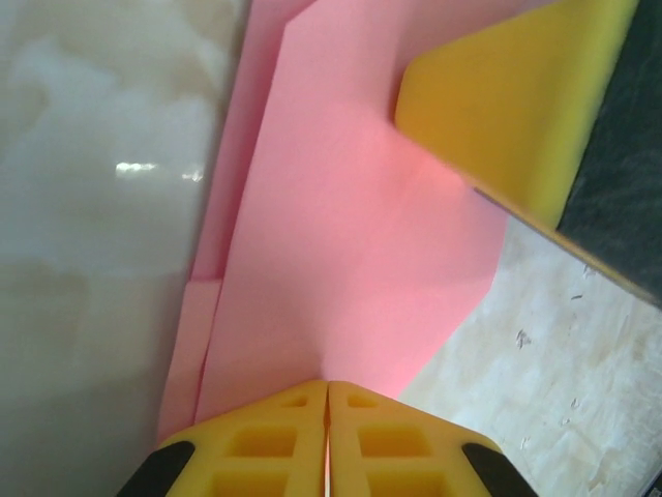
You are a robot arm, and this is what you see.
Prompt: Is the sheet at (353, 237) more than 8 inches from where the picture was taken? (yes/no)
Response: no

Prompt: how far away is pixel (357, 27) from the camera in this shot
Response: 3.1 inches

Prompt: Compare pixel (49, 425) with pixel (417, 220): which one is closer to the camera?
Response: pixel (49, 425)

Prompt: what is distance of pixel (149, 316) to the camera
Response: 2.7 inches

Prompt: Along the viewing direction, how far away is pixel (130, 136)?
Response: 2.4 inches

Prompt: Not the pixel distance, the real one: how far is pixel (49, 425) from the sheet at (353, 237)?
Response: 2.5 inches

